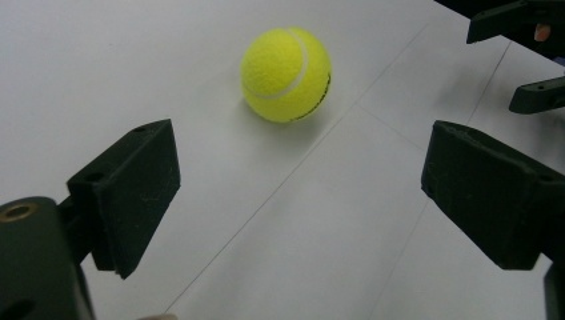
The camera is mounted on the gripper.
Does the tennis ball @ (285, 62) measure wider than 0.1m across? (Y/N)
N
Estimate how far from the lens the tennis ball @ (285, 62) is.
181mm from the camera.
